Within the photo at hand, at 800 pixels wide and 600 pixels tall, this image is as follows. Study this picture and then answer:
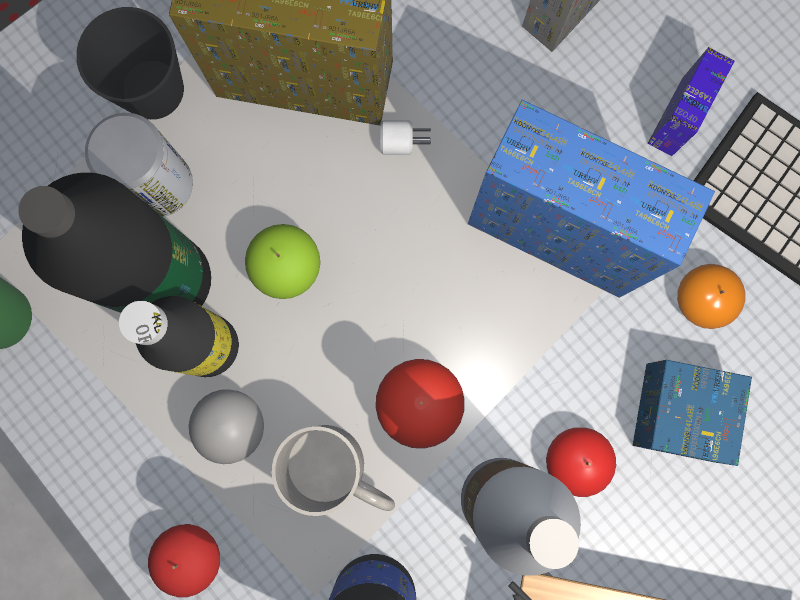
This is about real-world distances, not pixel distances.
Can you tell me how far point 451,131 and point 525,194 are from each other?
8.77 inches

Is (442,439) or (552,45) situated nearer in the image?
(442,439)

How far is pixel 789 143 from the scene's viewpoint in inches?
35.52

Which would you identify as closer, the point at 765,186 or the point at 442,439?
the point at 442,439

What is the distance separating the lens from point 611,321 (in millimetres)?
896

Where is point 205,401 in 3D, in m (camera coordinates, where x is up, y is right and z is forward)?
(-0.089, -0.171, 0.834)

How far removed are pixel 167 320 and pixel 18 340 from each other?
27.9cm

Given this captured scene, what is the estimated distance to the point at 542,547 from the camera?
0.58 m

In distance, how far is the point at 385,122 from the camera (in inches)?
35.17

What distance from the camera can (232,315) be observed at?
896 mm

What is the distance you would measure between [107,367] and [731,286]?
57.8cm

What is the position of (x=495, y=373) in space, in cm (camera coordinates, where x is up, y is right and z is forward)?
(-6.9, 9.0, 89.0)

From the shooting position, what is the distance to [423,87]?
3.029 feet

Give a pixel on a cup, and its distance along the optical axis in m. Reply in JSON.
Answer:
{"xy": [131, 62], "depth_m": 0.913}

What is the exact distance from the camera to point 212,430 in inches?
32.20

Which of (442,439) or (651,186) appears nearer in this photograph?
(651,186)

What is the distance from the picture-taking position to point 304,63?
784 mm

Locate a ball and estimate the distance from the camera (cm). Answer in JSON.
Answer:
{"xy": [226, 426], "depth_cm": 81.8}

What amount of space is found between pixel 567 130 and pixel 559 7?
18.4 cm
